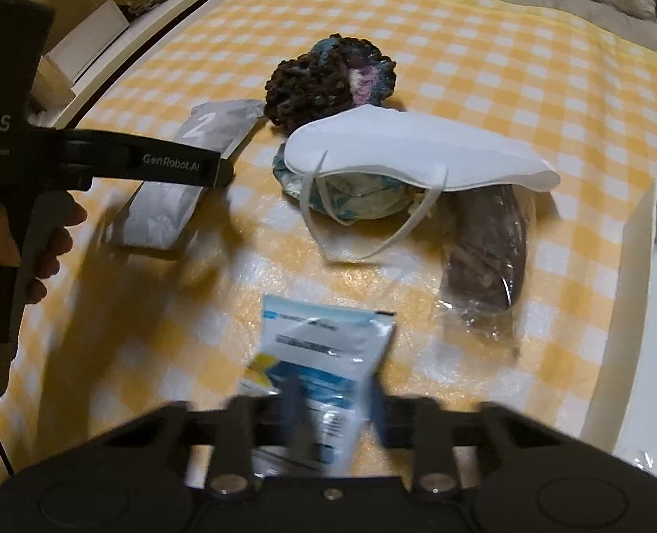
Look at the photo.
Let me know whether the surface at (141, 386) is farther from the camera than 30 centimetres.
no
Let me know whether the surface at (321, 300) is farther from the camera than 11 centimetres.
yes
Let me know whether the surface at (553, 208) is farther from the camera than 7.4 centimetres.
yes
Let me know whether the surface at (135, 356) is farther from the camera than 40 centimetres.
no
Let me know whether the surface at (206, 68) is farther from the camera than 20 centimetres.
yes
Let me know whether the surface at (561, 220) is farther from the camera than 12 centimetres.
yes
